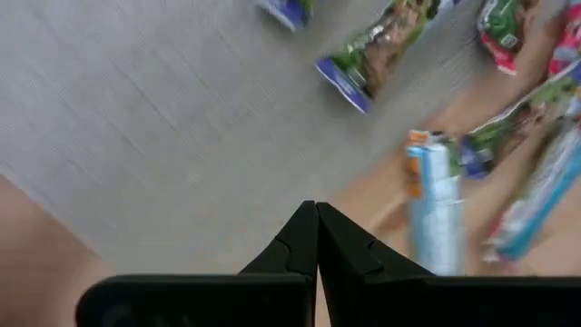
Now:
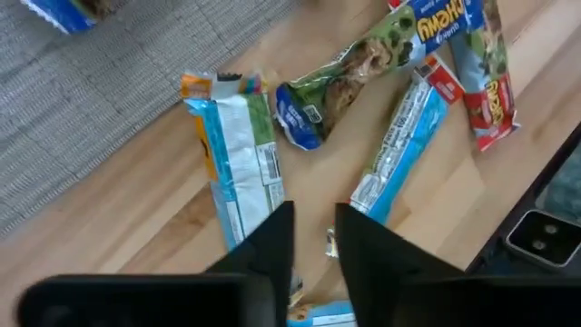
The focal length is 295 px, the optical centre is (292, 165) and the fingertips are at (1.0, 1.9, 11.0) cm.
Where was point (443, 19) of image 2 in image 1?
out of view
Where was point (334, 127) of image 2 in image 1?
[498, 164]
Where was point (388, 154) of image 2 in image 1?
[542, 186]
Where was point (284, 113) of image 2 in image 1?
[465, 154]
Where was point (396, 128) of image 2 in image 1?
[548, 165]
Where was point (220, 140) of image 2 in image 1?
[429, 172]
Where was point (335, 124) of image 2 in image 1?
[499, 162]
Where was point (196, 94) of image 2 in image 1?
[417, 143]
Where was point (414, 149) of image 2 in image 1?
[563, 183]
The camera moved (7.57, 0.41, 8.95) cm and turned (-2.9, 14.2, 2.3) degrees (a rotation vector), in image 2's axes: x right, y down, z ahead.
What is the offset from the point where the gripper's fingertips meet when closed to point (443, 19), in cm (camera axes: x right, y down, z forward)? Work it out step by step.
Same point in image 1: out of view, so can't triangulate
Depth ~ 17.8 cm
Right of the camera = (x - centre x) * depth / focal length = (443 - 292) * 17.8 / 295 = 9.1 cm
Down from the camera = (y - centre y) * depth / focal length = (19 - 165) * 17.8 / 295 = -8.8 cm
From the fingertips = (right, down, depth) - fingertips = (9.1, -8.8, 17.8) - (1.0, 1.9, 11.0) = (8.1, -10.7, 6.8) cm
Between the fingers? no
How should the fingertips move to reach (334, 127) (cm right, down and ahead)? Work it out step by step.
Same point in image 1: (498, 164)
Lens distortion: small
Corrected for the turn = (498, 164) rotated by (2.9, -14.2, -2.3) degrees = (403, 144)
Disparity in x = 403 - 334 = 69 px
Pixels from centre = 403 - 292 = 111 px
Depth = (focal length * move right - pixels from centre * move ahead) / disparity = (295 * 7.57 - 111 * 8.95) / 69 = (2233.15 - 993.45) / 69 = 1239.7 / 69 = 18.0 cm
Right of the camera = (x - centre x) * depth / focal length = (334 - 292) * 18.0 / 295 = 2.6 cm
Down from the camera = (y - centre y) * depth / focal length = (127 - 165) * 18.0 / 295 = -2.3 cm
From the fingertips = (right, down, depth) - fingertips = (2.6, -2.3, 18.0) - (1.0, 1.9, 11.0) = (1.6, -4.2, 7.0) cm
Between the fingers? no
